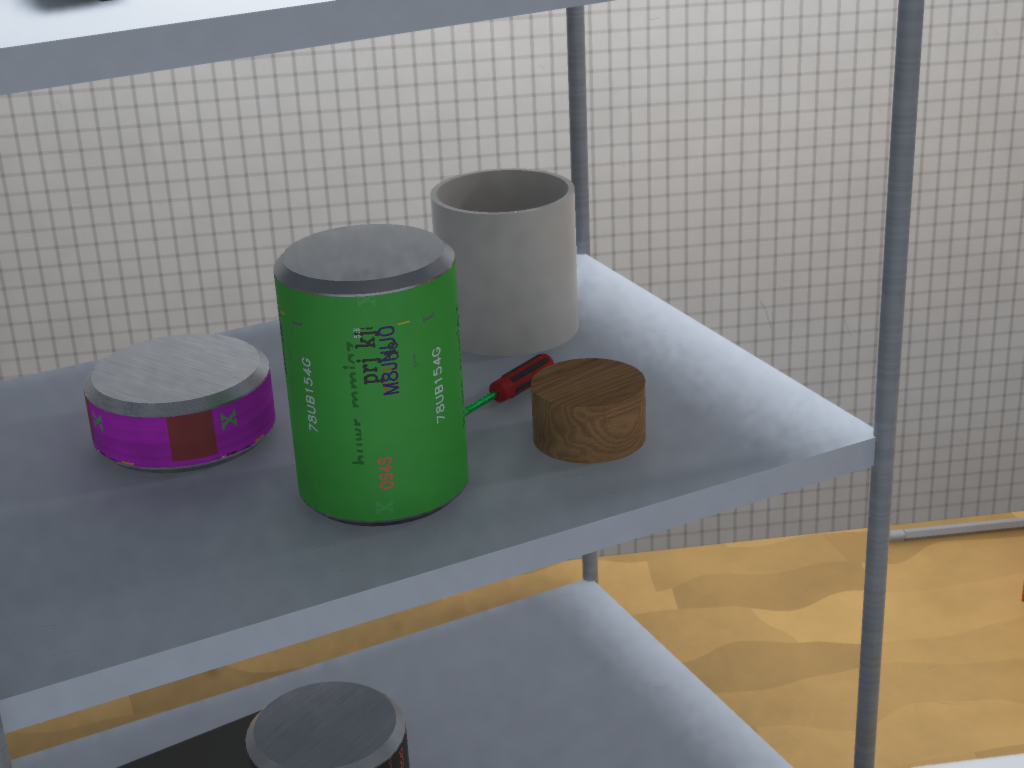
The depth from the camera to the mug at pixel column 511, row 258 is 79.7 centimetres.
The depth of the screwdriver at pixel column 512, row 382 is 76.8 centimetres.
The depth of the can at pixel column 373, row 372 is 63.4 centimetres.
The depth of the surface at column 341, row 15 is 53.3 centimetres.
